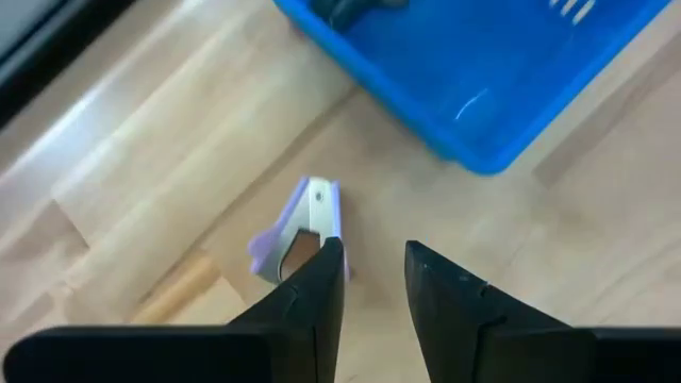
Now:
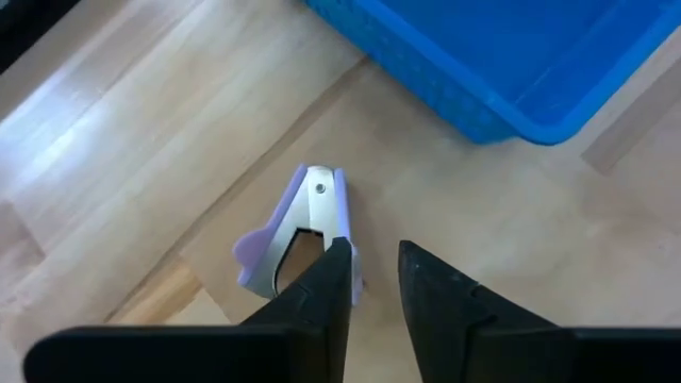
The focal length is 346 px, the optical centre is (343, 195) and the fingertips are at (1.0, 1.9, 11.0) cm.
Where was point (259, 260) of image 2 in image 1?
[267, 253]
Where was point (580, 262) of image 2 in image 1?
[530, 255]
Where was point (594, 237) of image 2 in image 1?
[542, 235]
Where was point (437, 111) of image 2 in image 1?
[415, 133]
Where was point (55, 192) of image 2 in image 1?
[96, 193]
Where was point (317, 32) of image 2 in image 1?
[318, 61]
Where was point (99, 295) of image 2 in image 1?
[135, 280]
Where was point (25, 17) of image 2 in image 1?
[71, 31]
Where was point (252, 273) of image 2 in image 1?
[262, 264]
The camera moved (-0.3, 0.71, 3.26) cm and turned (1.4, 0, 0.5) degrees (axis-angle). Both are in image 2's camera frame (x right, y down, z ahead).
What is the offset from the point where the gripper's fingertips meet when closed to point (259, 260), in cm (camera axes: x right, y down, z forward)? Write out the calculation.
Same point in image 1: (267, 253)
Lens distortion: small
Corrected for the turn = (267, 253) rotated by (-1.4, 0, -0.5) degrees = (267, 262)
Parallax in x = 267 - 259 = 8 px, too small to triangulate
Depth ~ 13.5 cm
Right of the camera = (x - centre x) * depth / focal length = (259 - 343) * 13.5 / 346 = -3.3 cm
Down from the camera = (y - centre y) * depth / focal length = (260 - 195) * 13.5 / 346 = 2.5 cm
From the fingertips = (right, down, depth) - fingertips = (-3.3, 2.5, 13.5) - (1.0, 1.9, 11.0) = (-4.3, 0.6, 2.5) cm
Between the fingers? no
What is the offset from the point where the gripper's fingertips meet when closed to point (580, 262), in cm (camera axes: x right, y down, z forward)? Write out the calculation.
Same point in image 1: (530, 255)
Lens distortion: small
Corrected for the turn = (530, 255) rotated by (-1.4, 0, -0.5) degrees = (531, 262)
Parallax in x = 531 - 580 = -49 px
Pixels from centre = 531 - 343 = 188 px
Depth = (focal length * move right - pixels from centre * move ahead) / parallax = (346 * (-0.3) - 188 * 3.26) / (-49) = (-103.8 - 612.88) / (-49) = -716.68 / (-49) = 14.6 cm
Right of the camera = (x - centre x) * depth / focal length = (580 - 343) * 14.6 / 346 = 10.0 cm
Down from the camera = (y - centre y) * depth / focal length = (262 - 195) * 14.6 / 346 = 2.8 cm
From the fingertips = (right, down, depth) - fingertips = (10.0, 2.8, 14.6) - (1.0, 1.9, 11.0) = (9.0, 0.9, 3.6) cm
Between the fingers? no
